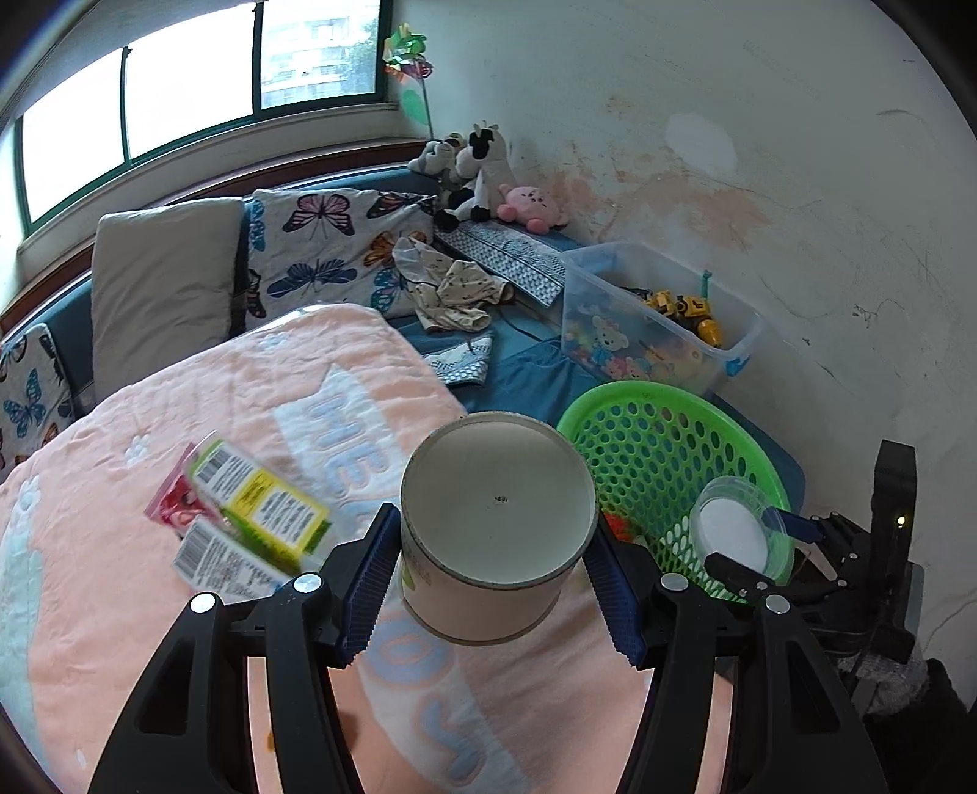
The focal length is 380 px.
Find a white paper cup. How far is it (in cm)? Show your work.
Pixel: (496, 495)
Edges: (402, 528), (595, 527)
Size in the image = √((595 - 402)² + (528 - 527)²) = 193 px
Actual size ≈ 4.9 cm
Depth = focal length · actual size / size in the image = 380 · 4.9 / 193 = 9.6 cm
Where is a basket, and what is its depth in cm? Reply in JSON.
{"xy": [653, 444], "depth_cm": 42.5}
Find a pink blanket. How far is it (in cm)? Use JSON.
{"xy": [327, 395], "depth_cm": 35.4}
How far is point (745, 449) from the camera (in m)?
0.35
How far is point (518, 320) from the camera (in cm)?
101.9
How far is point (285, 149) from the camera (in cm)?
121.3
